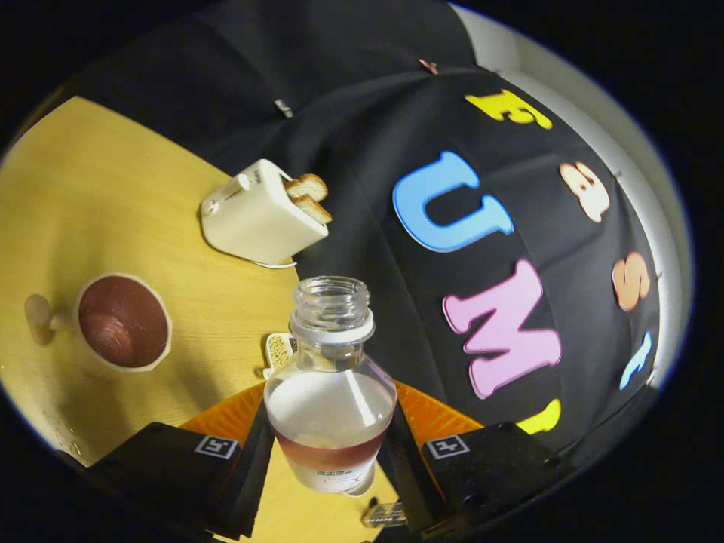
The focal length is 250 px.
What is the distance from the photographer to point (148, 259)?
0.221 m

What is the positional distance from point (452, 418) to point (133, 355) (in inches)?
9.53

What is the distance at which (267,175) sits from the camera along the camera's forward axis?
337 millimetres

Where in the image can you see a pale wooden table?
(103, 196)

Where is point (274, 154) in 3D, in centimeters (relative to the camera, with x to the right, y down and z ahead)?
(-30.8, -50.3, 77.8)

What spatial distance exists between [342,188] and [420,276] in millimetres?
373

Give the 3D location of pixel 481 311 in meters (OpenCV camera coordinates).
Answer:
(0.307, 0.113, 0.573)

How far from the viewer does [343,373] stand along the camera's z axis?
0.091 m

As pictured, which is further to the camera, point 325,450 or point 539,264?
point 539,264

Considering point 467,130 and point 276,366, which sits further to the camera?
point 467,130

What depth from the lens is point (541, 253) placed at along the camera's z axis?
56.4cm

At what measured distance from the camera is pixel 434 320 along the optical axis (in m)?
0.592

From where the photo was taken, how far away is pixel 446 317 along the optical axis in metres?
0.588

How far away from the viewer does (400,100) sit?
723 millimetres

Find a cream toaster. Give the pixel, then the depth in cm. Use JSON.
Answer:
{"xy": [258, 215], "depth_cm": 32.9}

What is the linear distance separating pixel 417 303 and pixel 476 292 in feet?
0.517

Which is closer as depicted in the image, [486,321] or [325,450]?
[325,450]

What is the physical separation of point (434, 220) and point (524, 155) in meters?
0.479

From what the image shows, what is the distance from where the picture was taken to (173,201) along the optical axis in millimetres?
308

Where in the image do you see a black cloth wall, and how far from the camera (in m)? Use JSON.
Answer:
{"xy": [360, 136], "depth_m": 0.725}
